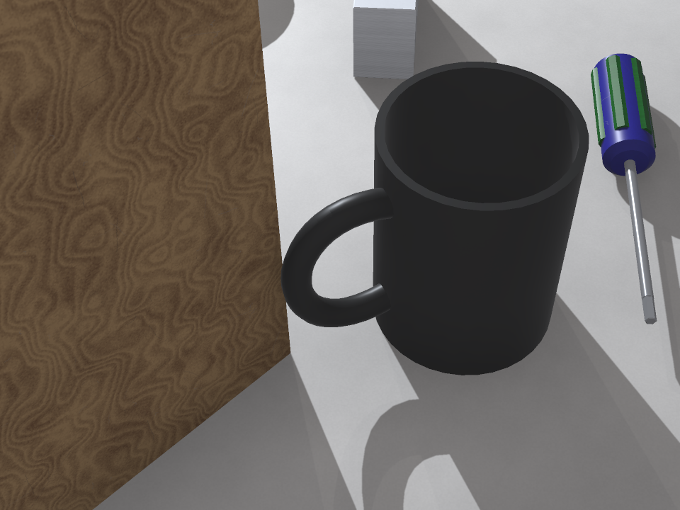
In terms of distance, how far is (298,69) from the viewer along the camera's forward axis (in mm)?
485

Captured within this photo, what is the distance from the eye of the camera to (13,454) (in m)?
0.301

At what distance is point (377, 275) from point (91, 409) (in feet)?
0.362

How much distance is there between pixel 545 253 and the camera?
13.34 inches

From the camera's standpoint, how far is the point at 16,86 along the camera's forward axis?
0.749 feet

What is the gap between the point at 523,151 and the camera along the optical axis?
0.373 metres

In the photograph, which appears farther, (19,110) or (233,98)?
(233,98)

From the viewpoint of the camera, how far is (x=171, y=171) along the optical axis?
0.281m

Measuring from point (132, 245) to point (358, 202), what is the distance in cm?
7.6

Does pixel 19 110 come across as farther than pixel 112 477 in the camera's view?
No

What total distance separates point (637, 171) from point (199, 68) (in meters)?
0.226

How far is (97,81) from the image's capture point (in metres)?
0.244

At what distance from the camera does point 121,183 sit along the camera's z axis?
10.63 inches

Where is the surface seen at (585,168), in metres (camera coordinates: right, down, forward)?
(0.101, -0.035, 0.442)

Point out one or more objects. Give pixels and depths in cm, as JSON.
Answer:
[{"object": "mug", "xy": [448, 250], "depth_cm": 33.0}]

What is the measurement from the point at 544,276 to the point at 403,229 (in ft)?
0.168

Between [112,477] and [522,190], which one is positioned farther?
[522,190]

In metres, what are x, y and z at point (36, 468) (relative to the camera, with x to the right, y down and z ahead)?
(-0.088, 0.062, 0.313)
